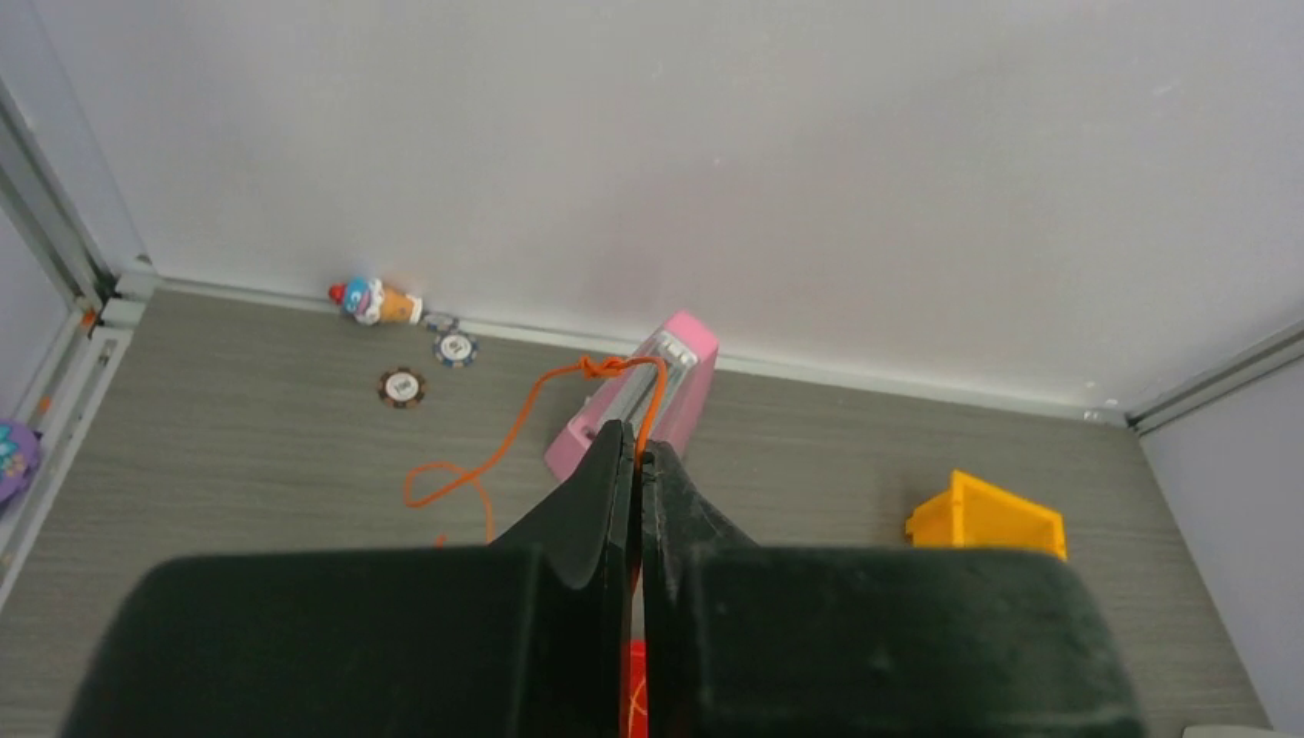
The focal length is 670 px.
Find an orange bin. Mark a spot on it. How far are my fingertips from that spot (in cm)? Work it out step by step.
Where the fingertips would meet: at (637, 453), depth ≈ 14.9 cm
Orange bin: at (975, 515), depth ≈ 64.9 cm
Forward = object depth - fingertip depth = 64.9 - 14.9 = 50.0 cm
Right of the fingertips ≈ 32.1 cm
Down from the fingertips ≈ 12.4 cm
Distance = sqrt(forward^2 + right^2 + down^2) = sqrt(50.0^2 + 32.1^2 + 12.4^2) = 60.7 cm
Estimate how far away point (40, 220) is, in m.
0.498
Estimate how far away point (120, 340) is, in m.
0.539
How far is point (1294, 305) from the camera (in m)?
0.687
